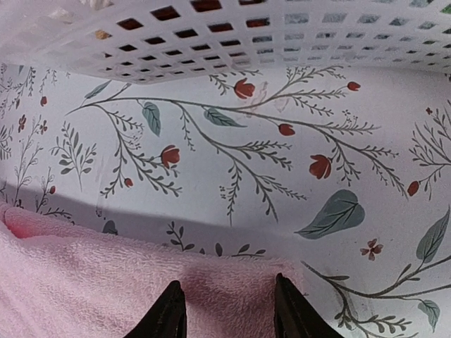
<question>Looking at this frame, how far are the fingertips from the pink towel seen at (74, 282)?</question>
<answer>0.089 m</answer>
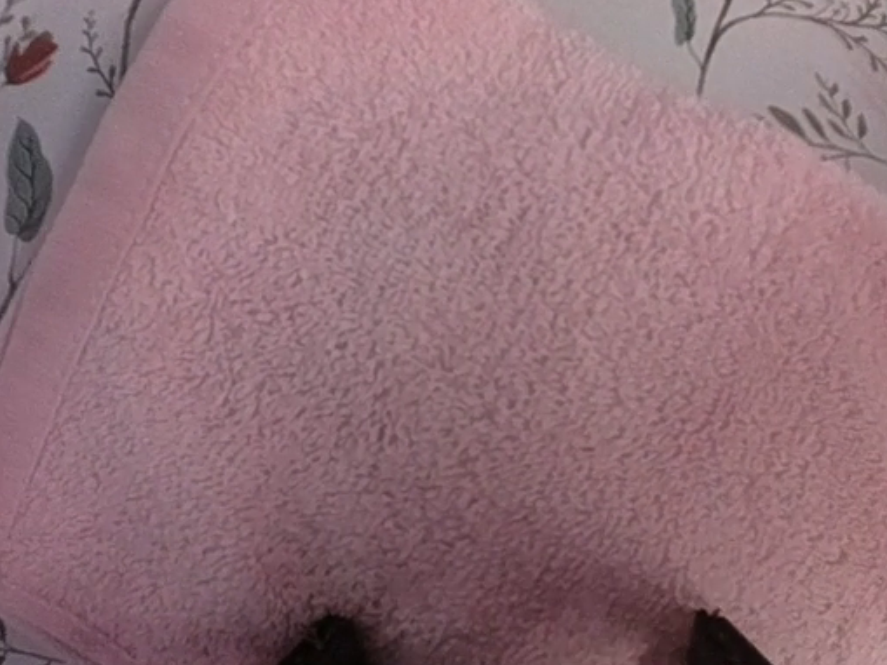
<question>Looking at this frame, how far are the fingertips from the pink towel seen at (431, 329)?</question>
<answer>0.057 m</answer>
